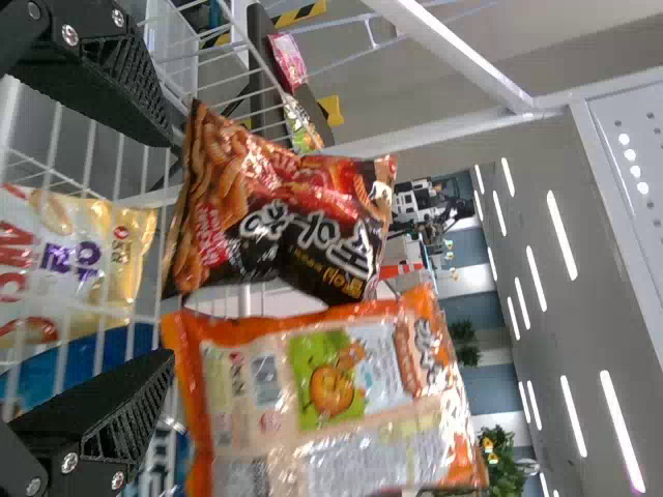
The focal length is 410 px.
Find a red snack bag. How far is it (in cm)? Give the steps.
Location: (284, 47)
Opposite edges: (281, 34), (297, 87)
Span in pixels = sqrt((297 - 281)**2 + (87 - 34)**2) = 55 px
Actual span ~ 16.0 cm
Depth = focal length * actual span / span in pixels = 410 * 16.0 / 55 = 119.3 cm
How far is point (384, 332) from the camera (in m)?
0.316
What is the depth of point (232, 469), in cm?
26.7
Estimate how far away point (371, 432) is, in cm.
29.2
